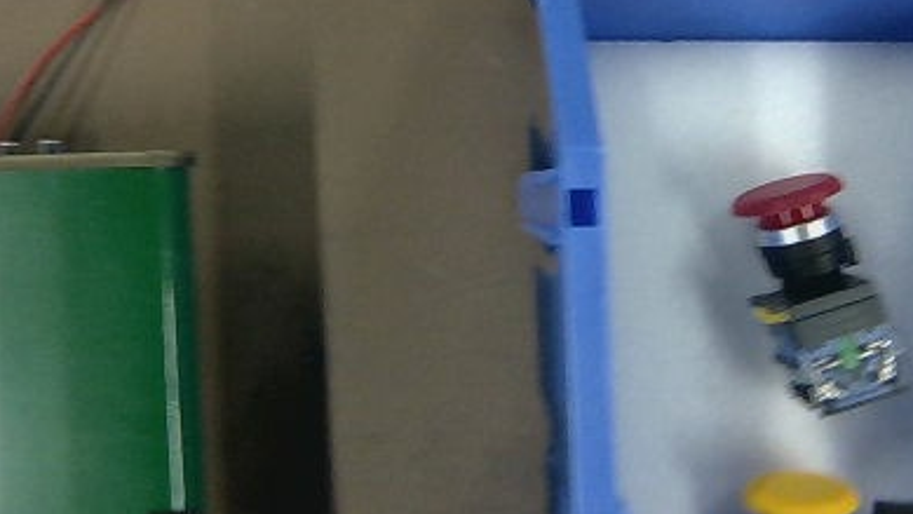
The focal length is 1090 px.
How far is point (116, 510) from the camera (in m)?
0.356
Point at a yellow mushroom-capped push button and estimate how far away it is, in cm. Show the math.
Location: (792, 501)
Edge pixels: (745, 503), (857, 503)
Size in pixels = 857 - 745 = 112 px
True size ~ 3.7 cm
Distance from the camera = focal length * true size / size in pixels = 1090 * 3.7 / 112 = 36.0 cm
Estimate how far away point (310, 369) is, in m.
0.426
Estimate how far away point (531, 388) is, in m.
0.428
